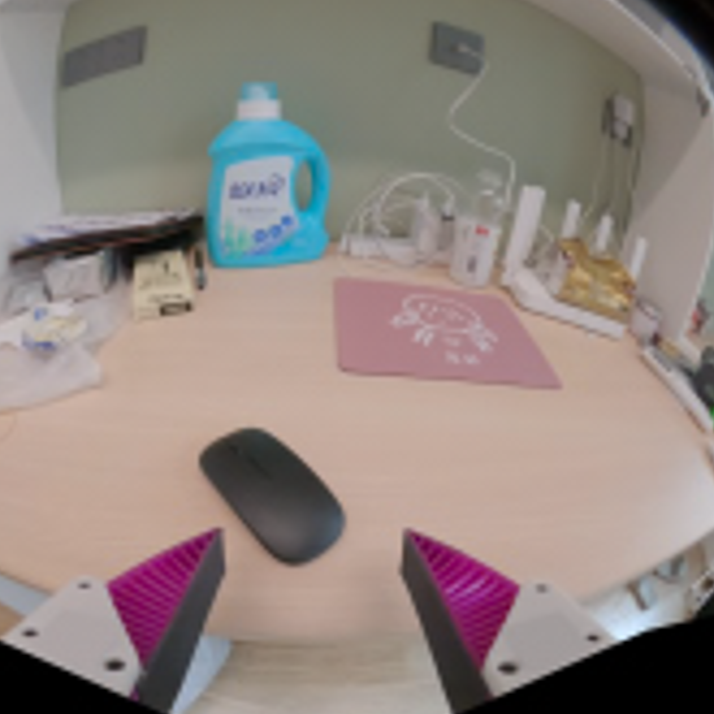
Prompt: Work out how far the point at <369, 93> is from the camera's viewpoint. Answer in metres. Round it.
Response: 0.50

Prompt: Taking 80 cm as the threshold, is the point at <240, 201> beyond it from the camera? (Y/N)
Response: N.

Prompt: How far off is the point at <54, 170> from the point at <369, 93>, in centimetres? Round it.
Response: 58

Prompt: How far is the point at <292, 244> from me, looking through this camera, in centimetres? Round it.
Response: 53

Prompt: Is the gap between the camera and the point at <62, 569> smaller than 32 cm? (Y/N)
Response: Y.

